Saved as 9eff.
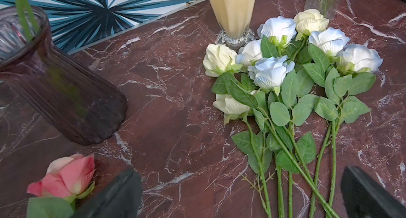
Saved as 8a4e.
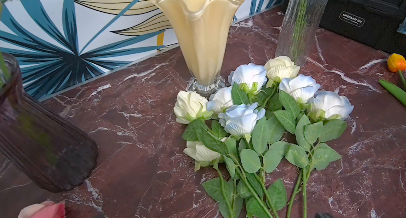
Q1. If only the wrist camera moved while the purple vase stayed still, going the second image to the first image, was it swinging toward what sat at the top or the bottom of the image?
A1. the bottom

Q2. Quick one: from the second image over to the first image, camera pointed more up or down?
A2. down

